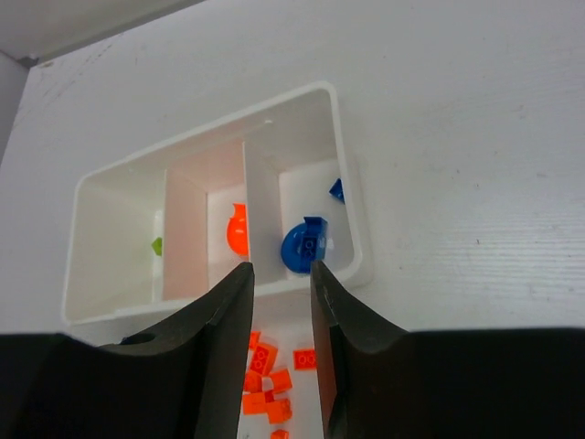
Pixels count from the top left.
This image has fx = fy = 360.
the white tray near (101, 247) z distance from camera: 351 millimeters
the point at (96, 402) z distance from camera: 39 millimeters
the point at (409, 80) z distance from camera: 328 millimeters
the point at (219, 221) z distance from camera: 372 millimeters
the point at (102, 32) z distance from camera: 593 millimeters
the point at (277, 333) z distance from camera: 318 millimeters
